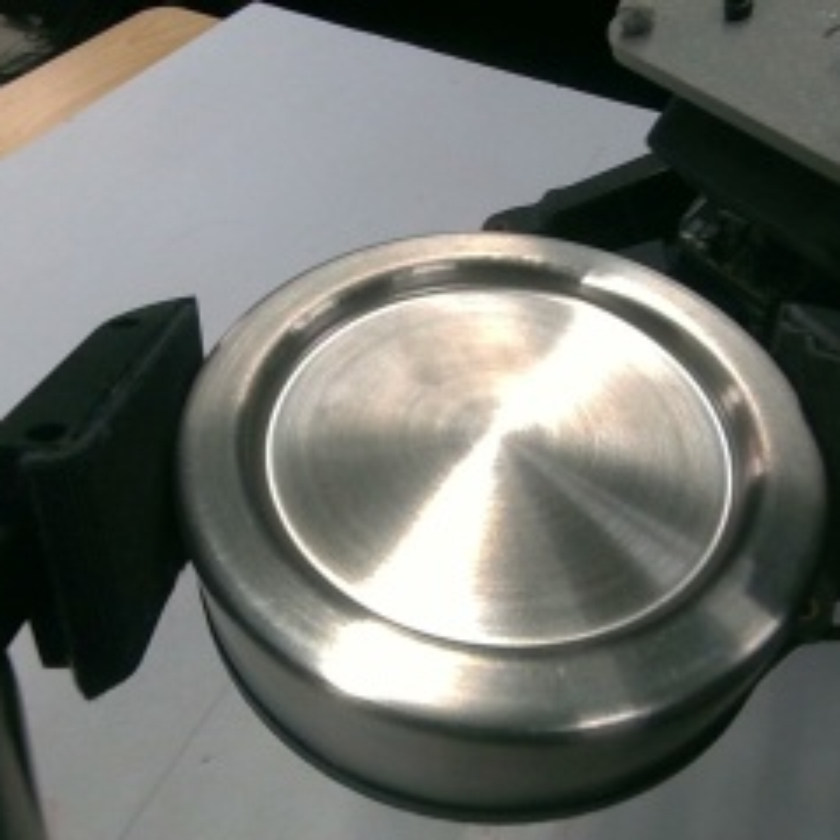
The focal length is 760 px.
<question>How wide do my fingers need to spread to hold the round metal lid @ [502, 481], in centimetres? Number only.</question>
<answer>6.8</answer>
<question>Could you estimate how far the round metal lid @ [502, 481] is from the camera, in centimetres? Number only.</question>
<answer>8.4</answer>
